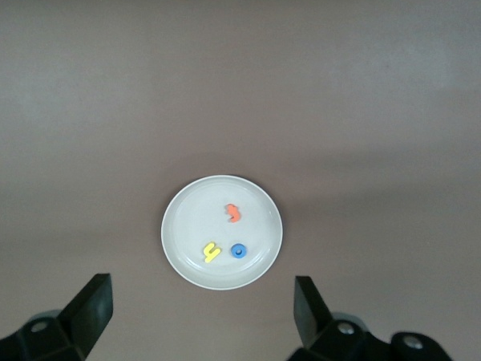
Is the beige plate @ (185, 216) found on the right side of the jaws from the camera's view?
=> No
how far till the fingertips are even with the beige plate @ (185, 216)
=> The beige plate @ (185, 216) lies ahead of the gripper tips, along the gripper axis, by 0.352 metres.
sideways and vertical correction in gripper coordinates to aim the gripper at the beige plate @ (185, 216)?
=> The in-plane displacement from the gripper axis to the beige plate @ (185, 216) amounts to 0.054 metres left and 0.059 metres down.
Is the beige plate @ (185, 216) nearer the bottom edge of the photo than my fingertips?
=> No.
